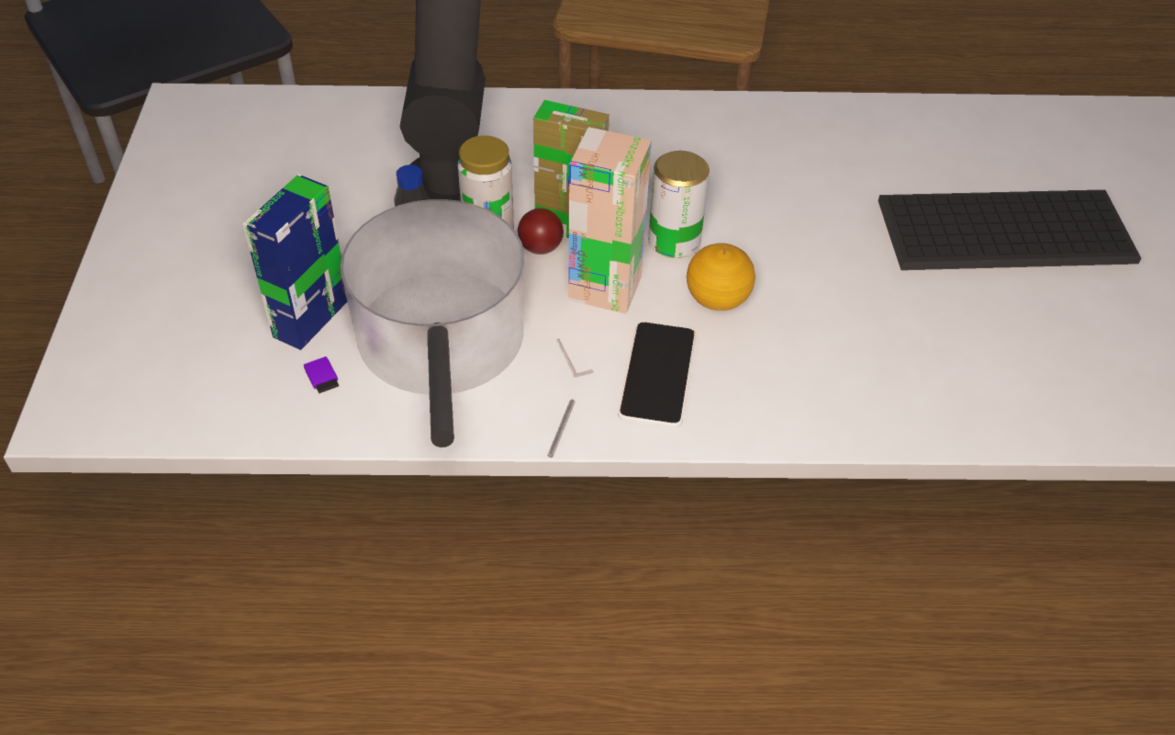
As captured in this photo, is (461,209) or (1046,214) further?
(1046,214)

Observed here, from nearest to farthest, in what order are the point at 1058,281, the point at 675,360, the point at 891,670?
the point at 675,360 < the point at 1058,281 < the point at 891,670

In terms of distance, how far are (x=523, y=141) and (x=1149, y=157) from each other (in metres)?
0.855

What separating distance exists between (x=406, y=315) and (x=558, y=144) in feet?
0.879

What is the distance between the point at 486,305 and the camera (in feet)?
4.640

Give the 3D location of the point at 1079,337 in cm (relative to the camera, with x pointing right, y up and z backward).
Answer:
(58.0, 3.5, -140.4)

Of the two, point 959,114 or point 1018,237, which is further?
point 959,114

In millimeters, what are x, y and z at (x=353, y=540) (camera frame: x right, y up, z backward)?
(-429, -318, -2191)

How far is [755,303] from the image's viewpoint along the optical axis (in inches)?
56.31

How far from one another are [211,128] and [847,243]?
869mm

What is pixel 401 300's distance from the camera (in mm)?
1416

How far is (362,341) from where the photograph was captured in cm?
131.7

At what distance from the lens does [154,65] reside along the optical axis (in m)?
2.373

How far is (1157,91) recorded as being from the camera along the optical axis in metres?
3.160

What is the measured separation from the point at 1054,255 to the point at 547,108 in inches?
25.61

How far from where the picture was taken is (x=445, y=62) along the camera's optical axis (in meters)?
1.351

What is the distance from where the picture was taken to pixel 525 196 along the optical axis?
5.090ft

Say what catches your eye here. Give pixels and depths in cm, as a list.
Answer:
- pot [432,285]: 143.5 cm
- keyboard [1006,230]: 150.0 cm
